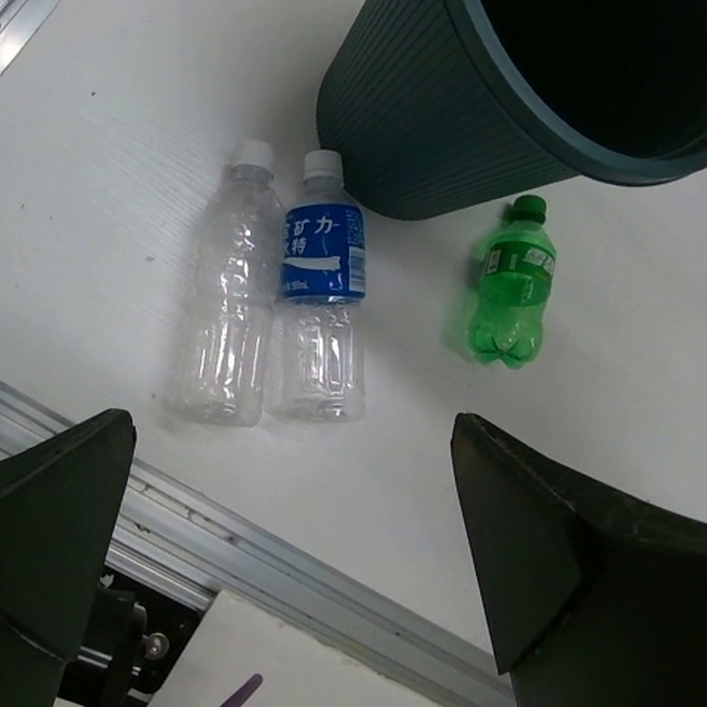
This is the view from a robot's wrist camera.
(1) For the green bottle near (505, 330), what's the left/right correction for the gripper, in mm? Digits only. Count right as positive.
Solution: 167
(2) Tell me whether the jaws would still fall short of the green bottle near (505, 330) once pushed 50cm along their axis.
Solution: no
